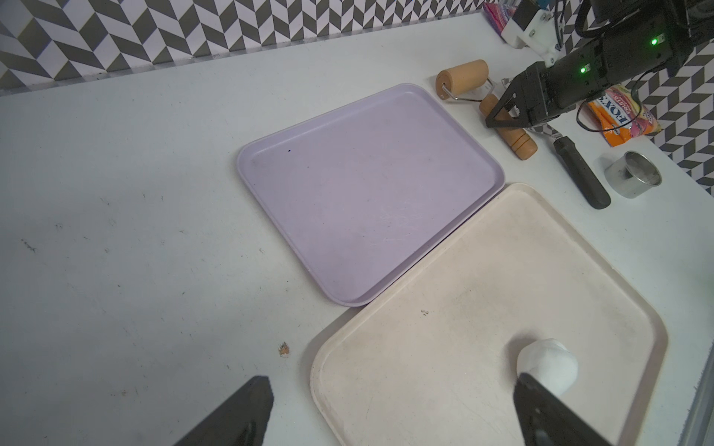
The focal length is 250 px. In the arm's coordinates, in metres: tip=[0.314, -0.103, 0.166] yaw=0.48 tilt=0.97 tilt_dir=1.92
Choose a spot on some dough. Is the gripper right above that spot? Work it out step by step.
Dough: pixel (547, 364)
Spot straight below the gripper: (331, 368)
Error right in the picture ~ 0.209 m
Error up in the picture ~ 0.004 m
Picture right, in the arm's axes = (cos(yaw), sin(yaw)) = (cos(0.48), sin(0.48)) = (0.887, 0.462)
Picture up, in the arm's axes = (-sin(yaw), cos(yaw)) = (-0.462, 0.887)
Move = error right * picture right + error up * picture up = 0.209 * (0.887, 0.462) + 0.004 * (-0.462, 0.887) = (0.184, 0.100) m
Target = tip + move = (0.314, -0.103) + (0.184, 0.100) = (0.498, -0.003) m
Distance to move = sqrt(0.184**2 + 0.100**2) = 0.209 m
Lined up (within 0.02 m)? 0.209 >= 0.02, so no
